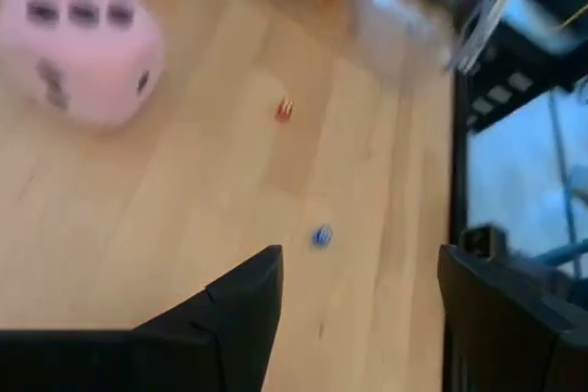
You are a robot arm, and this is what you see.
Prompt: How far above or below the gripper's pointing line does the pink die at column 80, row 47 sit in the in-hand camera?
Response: Up: 71 millimeters.

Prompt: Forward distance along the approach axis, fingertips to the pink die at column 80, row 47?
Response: Approx. 142 millimeters.

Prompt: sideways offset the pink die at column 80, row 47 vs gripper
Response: Left: 165 millimeters.

